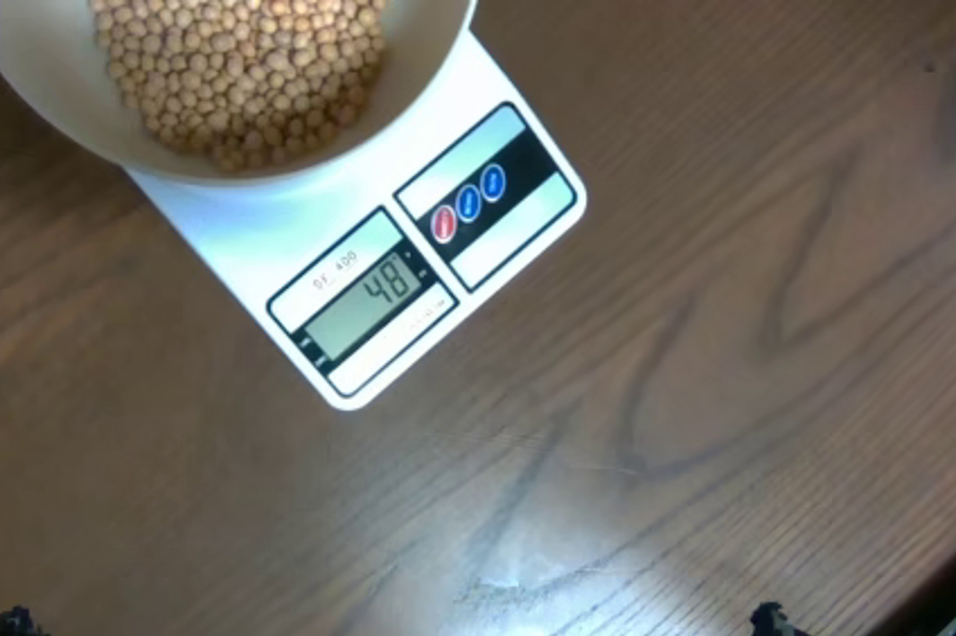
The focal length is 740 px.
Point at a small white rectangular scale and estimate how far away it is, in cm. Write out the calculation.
Location: (361, 258)
Opposite edges: (239, 298), (501, 70)
Size in the image = sqrt((501 - 239)^2 + (298 - 70)^2) = 347 px
Physical size: about 15.1 cm
Depth = focal length * physical size / size in the image = 740 * 15.1 / 347 = 32.2 cm
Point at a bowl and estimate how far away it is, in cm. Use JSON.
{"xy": [30, 59], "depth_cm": 23.7}
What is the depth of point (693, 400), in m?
0.356
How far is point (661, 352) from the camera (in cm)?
35.3
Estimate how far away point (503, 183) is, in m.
0.325
